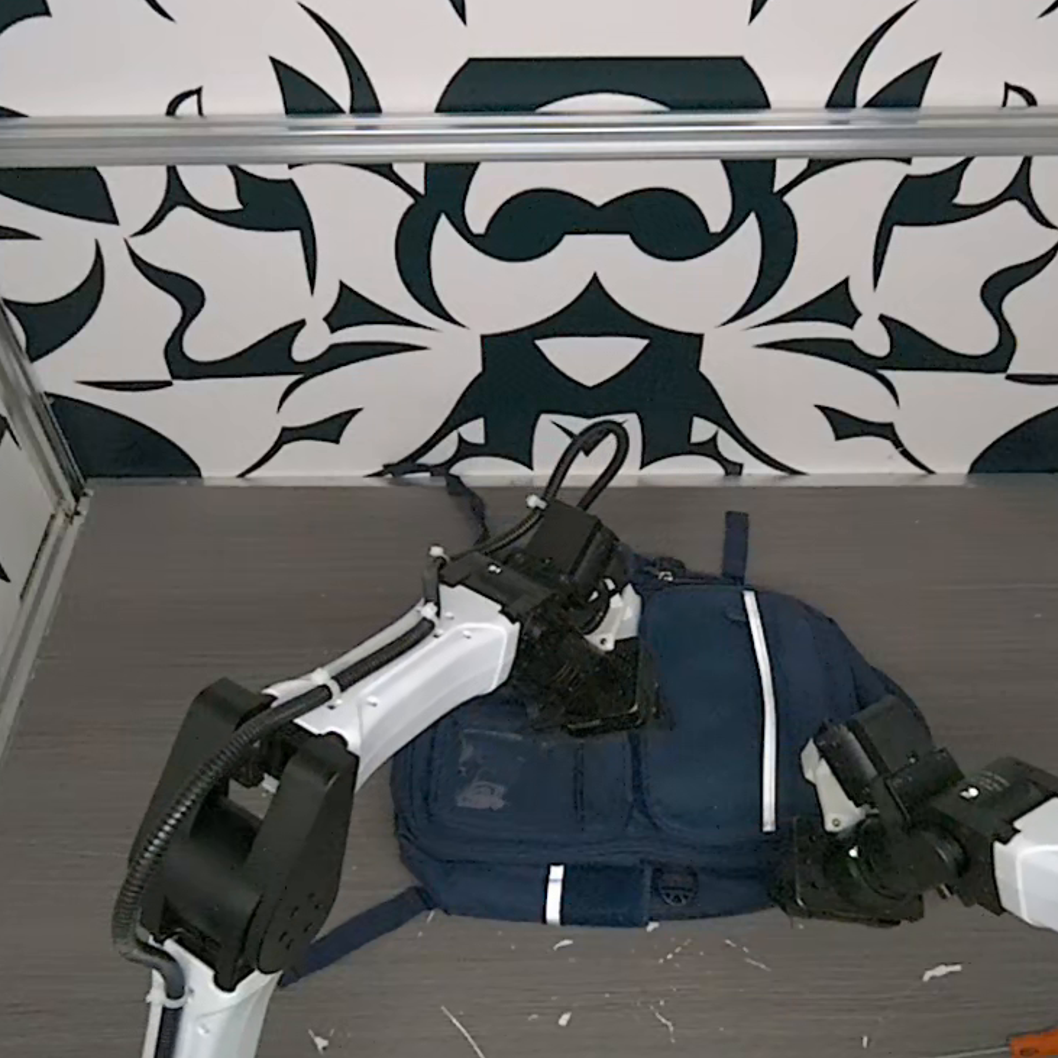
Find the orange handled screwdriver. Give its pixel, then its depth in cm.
(1045, 1044), 84.4 cm
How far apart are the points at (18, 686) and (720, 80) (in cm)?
88.3
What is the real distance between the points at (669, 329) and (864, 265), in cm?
20.3
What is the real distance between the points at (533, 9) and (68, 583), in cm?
74.9
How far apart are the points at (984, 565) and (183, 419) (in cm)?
90.5
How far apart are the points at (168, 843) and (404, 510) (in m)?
0.819
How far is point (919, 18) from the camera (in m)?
0.899
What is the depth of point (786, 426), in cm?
124.5
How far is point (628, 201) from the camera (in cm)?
102.9
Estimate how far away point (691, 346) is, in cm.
116.3
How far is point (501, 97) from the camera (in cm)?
95.9
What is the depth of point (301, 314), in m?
1.122
